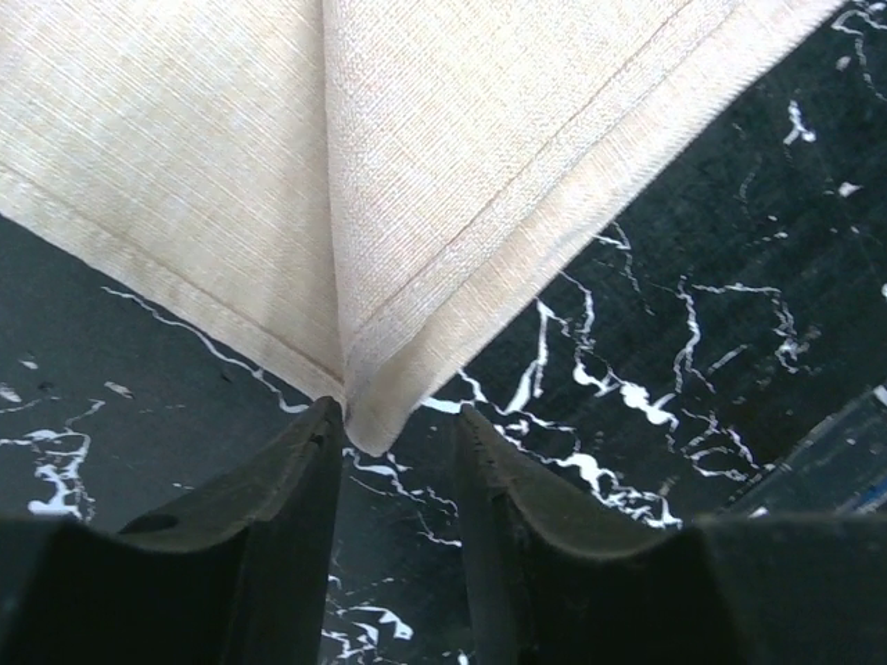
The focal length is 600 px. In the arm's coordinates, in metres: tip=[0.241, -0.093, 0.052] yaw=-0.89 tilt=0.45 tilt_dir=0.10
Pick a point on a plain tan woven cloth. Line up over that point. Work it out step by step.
Plain tan woven cloth: pixel (334, 166)
Spot straight below the gripper: (372, 359)
Offset right in the picture ≈ -0.007 m
Offset up in the picture ≈ 0.055 m
Picture right, in the arm's axes = (cos(yaw), sin(yaw)) = (cos(-0.89), sin(-0.89)) = (0.629, -0.777)
Picture up, in the arm's axes = (-sin(yaw), cos(yaw)) = (0.777, 0.629)
Move = offset right * picture right + offset up * picture up = -0.007 * (0.629, -0.777) + 0.055 * (0.777, 0.629) = (0.038, 0.040) m
Target = tip + move = (0.241, -0.093) + (0.038, 0.040) = (0.279, -0.053) m
Distance to move = sqrt(0.038^2 + 0.040^2) = 0.055 m
Lined up already (within 0.02 m)? 0.055 >= 0.02, so no
